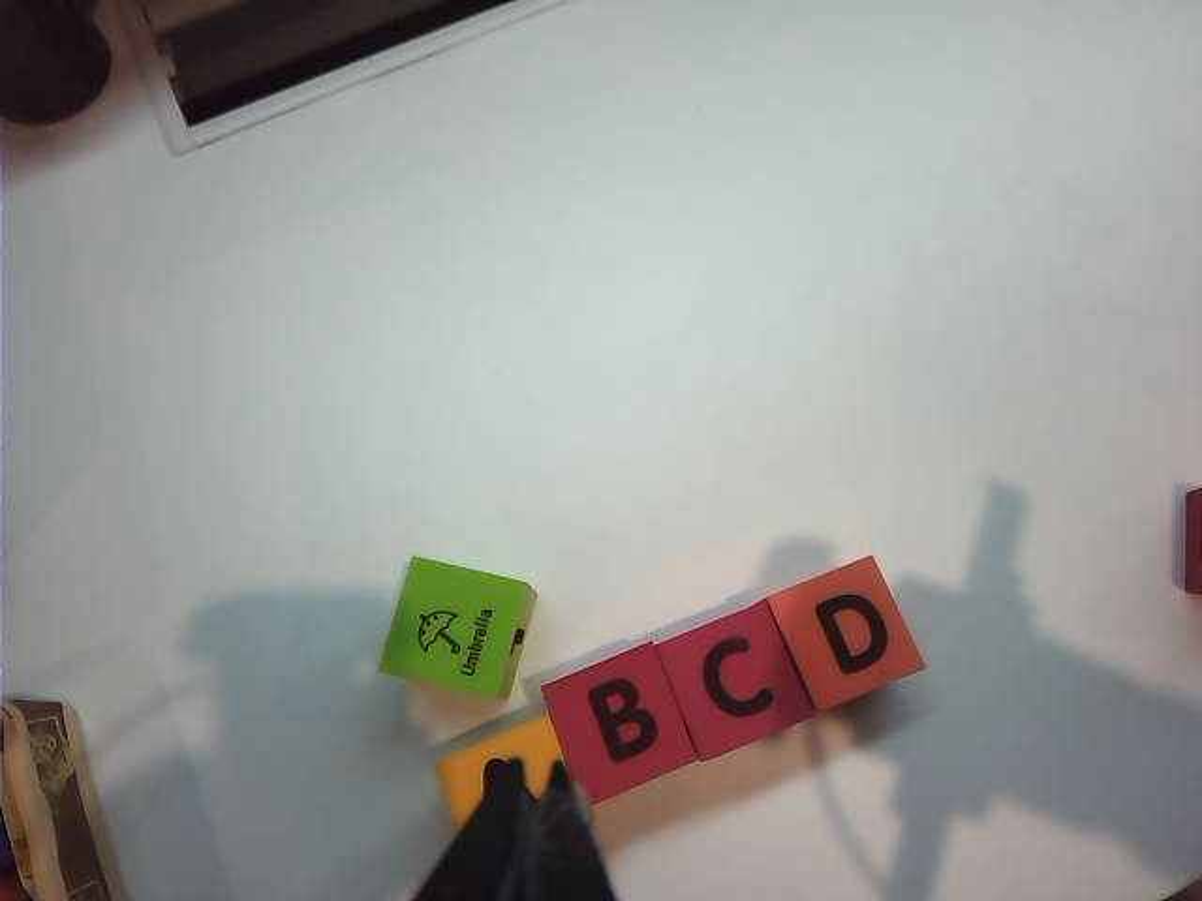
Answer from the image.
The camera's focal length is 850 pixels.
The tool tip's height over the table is 31.7 cm.
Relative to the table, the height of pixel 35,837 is 4.5 cm.
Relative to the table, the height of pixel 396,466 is 0.0 cm.
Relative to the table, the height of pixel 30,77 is 3.2 cm.
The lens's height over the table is 41.9 cm.
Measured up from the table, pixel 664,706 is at 5.0 cm.
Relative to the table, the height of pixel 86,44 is 2.1 cm.
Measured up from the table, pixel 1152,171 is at 0.0 cm.
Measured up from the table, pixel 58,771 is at 1.5 cm.
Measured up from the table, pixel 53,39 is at 4.1 cm.
